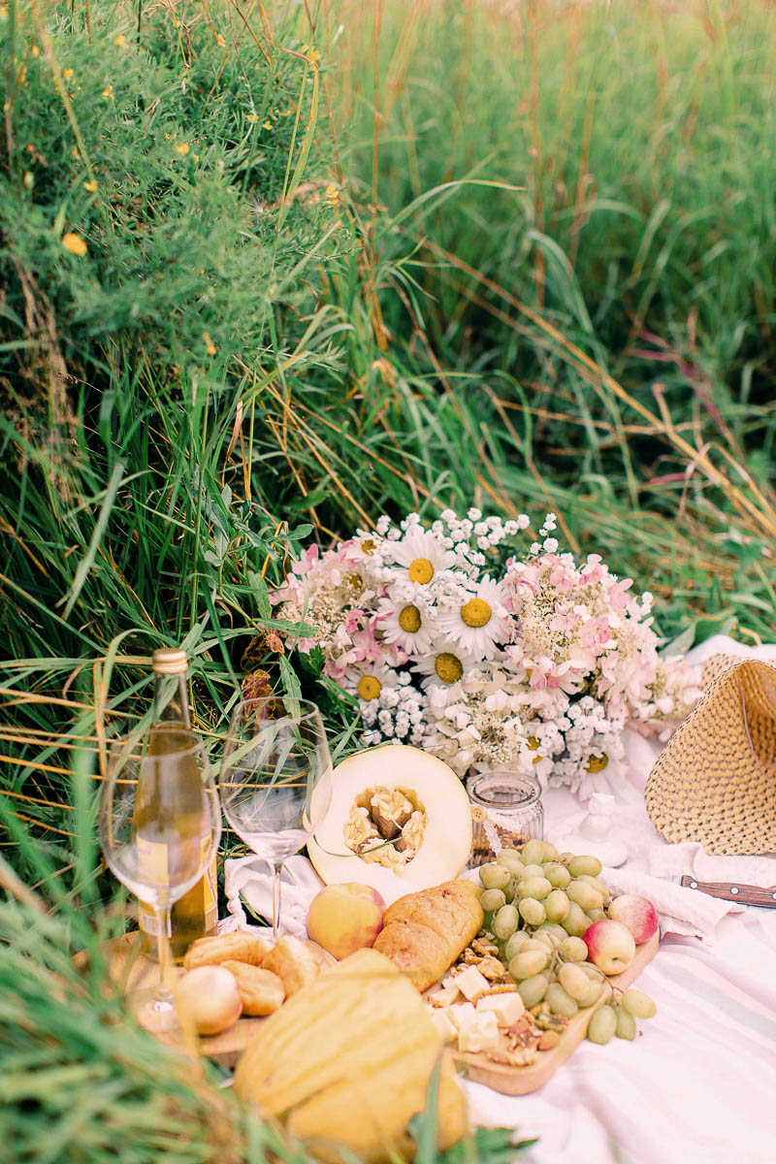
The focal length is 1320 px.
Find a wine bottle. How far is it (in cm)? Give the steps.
Location: (204, 891)
Opposite edges: (169, 647), (182, 954)
Apparent size = √((182 − 169)² + (954 − 647)²) = 307 px
Real size ≈ 24.3 cm
Distance from the camera = focal length × real size / apparent size = 1320 × 24.3 / 307 = 104.5 cm
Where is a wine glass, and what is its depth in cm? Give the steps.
Location: (159, 836)
Opposite edges: (157, 1029), (159, 727)
Apparent size = √((159 − 157)² + (1029 − 727)²) = 302 px
Real size ≈ 22.0 cm
Distance from the camera = focal length × real size / apparent size = 1320 × 22.0 / 302 = 96.2 cm
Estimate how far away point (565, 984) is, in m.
1.051
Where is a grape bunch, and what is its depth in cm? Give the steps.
Location: (552, 936)
Opposite edges: (509, 850), (607, 1041)
Apparent size = √((607 − 509)² + (1041 − 850)²) = 215 px
Real size ≈ 17.8 cm
Distance from the camera = focal length × real size / apparent size = 1320 × 17.8 / 215 = 109.3 cm
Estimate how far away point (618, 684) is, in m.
1.347
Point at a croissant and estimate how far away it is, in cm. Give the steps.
Location: (431, 929)
Opposite edges: (395, 962), (479, 886)
Apparent size = √((479 − 395)² + (962 − 886)²) = 113 px
Real size ≈ 9.4 cm
Distance from the camera = focal length × real size / apparent size = 1320 × 9.4 / 113 = 109.8 cm
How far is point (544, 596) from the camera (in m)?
1.322
